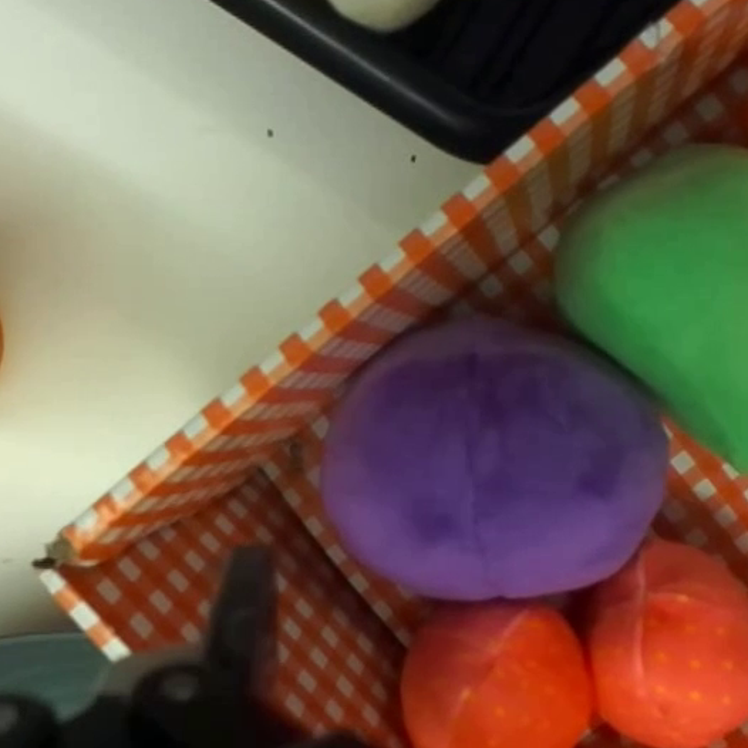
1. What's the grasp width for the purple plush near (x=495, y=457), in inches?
3.2 inches
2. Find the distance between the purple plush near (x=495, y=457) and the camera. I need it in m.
0.243 meters
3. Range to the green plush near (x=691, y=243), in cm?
23.0 centimeters
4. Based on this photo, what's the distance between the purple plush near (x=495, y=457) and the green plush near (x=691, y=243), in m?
0.064 meters
